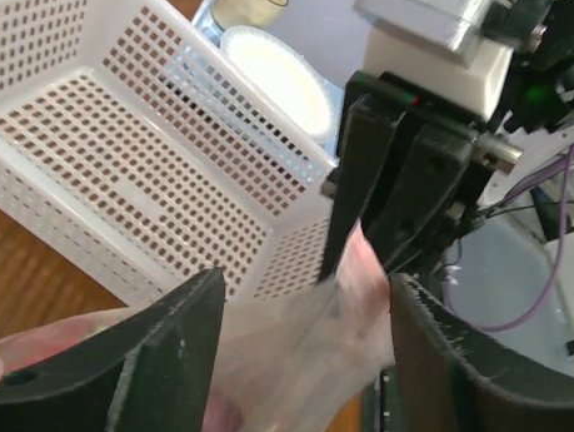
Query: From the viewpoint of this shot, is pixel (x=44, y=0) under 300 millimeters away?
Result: no
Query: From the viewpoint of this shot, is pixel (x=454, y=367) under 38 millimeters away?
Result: no
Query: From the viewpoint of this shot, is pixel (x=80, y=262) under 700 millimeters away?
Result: yes
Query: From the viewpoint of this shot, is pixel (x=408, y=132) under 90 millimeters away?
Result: no
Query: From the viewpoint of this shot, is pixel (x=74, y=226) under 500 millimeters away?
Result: yes
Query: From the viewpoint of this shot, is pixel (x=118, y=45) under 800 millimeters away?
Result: yes
